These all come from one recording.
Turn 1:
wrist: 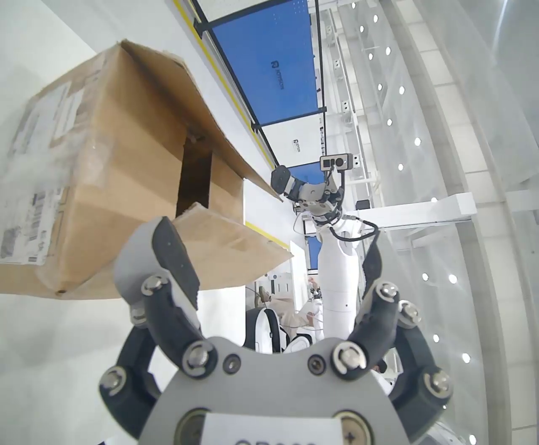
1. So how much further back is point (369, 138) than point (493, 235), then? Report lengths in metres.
2.28 m.
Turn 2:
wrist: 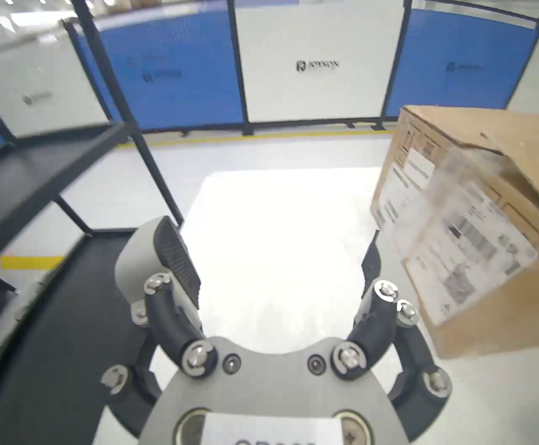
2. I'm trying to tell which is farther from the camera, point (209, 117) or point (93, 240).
Point (209, 117).
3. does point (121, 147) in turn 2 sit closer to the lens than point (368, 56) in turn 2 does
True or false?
False.
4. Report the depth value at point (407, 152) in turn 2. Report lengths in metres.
0.24 m.
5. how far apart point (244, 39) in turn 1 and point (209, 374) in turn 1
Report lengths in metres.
2.86 m.
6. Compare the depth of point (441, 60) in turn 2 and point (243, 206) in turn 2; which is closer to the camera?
Point (243, 206) in turn 2.
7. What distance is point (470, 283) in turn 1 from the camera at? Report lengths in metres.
3.89 m.
